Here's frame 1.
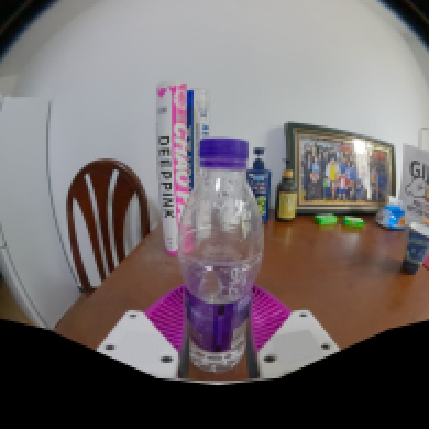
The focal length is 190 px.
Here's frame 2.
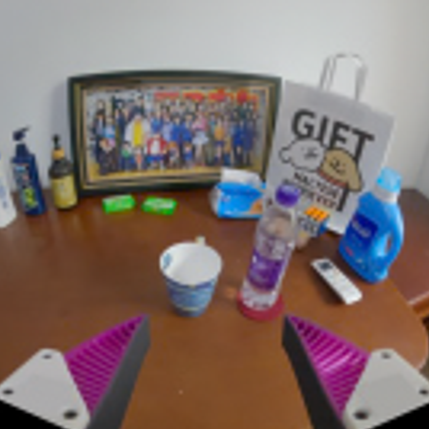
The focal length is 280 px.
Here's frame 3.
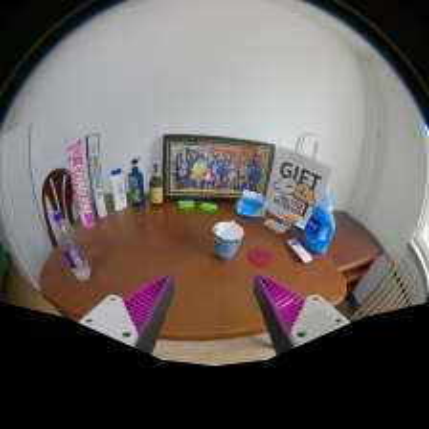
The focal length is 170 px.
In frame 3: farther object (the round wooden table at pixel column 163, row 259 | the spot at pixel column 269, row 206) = the spot at pixel column 269, row 206
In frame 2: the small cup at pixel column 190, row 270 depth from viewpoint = 467 millimeters
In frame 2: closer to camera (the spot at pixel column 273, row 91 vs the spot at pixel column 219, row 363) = the spot at pixel column 219, row 363
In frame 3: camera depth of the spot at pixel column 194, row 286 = 444 millimeters
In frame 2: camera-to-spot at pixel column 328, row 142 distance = 621 millimeters
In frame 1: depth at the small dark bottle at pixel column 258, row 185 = 566 millimeters
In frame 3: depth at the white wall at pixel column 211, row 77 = 656 millimeters
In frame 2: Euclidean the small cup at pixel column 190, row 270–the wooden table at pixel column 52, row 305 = 273 millimeters
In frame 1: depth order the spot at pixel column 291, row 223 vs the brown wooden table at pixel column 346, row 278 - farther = the spot at pixel column 291, row 223
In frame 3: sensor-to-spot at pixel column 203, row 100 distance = 722 millimeters
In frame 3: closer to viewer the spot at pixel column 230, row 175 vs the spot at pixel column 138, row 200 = the spot at pixel column 138, row 200
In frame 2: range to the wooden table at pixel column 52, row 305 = 437 millimeters
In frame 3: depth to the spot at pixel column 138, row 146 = 788 millimeters
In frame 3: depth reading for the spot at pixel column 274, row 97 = 742 millimeters
